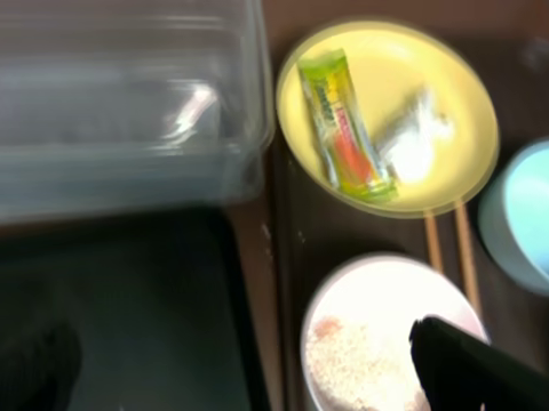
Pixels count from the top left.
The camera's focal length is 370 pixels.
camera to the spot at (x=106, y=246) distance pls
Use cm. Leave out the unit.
26.8
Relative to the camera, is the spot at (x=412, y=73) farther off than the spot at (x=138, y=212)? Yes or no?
yes
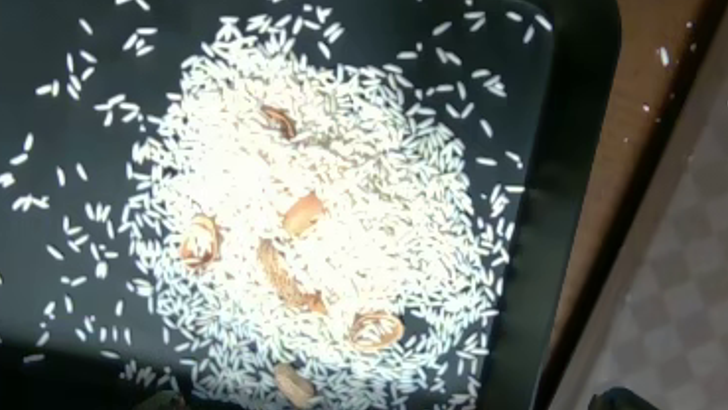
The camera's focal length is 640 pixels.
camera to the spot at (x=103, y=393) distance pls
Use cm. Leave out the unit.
25.0
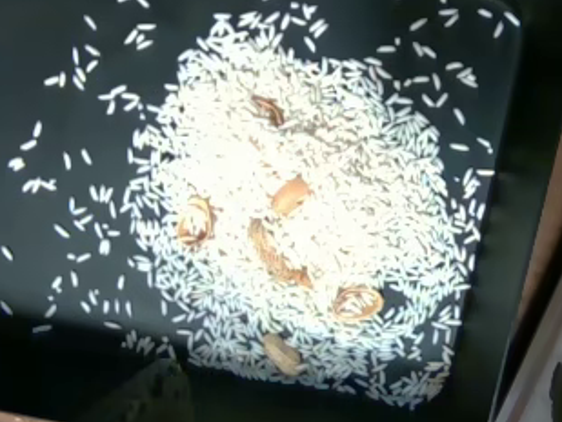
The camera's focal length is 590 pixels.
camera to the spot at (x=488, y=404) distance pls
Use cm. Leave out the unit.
20.5
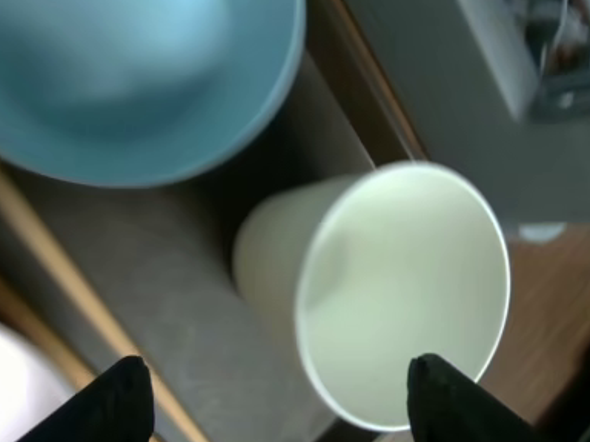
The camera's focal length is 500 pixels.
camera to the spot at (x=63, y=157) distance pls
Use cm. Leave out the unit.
15.0
